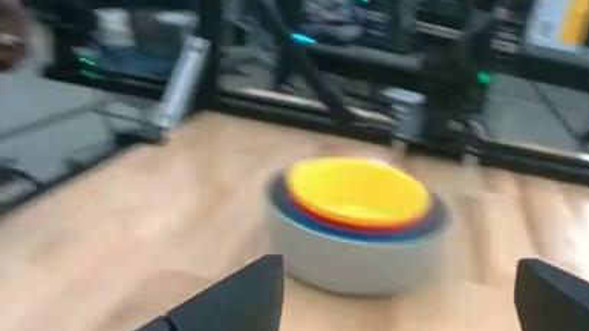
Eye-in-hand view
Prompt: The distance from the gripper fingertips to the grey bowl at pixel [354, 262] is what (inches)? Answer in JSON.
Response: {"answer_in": 10.1}

